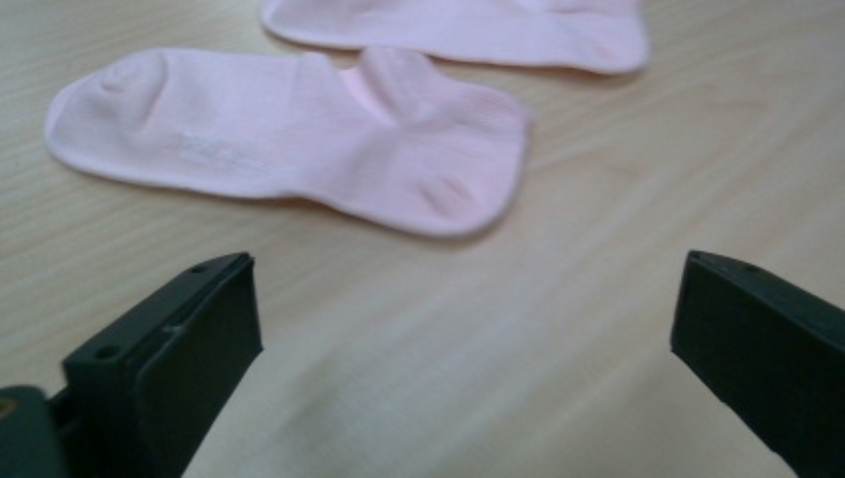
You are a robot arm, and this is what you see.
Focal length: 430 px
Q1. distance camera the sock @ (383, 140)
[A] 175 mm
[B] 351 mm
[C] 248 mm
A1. A

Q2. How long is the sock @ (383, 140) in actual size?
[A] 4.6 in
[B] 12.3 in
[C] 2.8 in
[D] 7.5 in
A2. D

